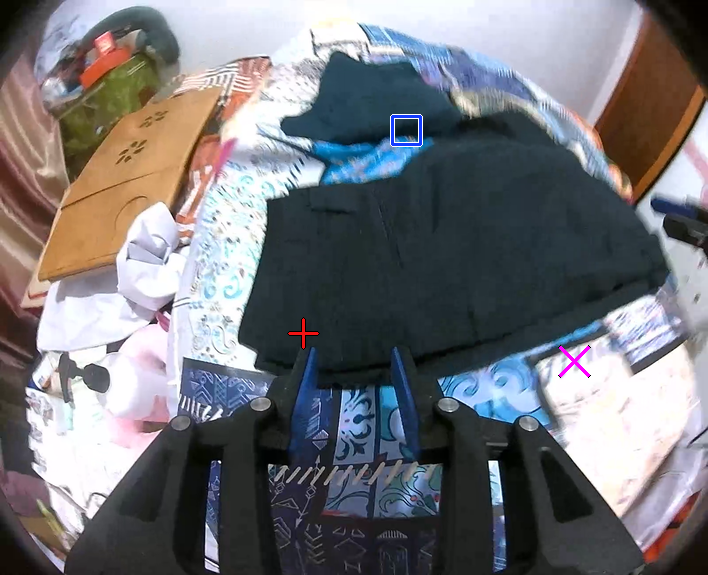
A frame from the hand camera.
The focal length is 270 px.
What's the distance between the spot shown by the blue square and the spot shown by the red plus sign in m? around 0.300 m
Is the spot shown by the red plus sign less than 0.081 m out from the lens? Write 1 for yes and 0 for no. 0
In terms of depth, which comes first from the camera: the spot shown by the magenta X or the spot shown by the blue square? the spot shown by the magenta X
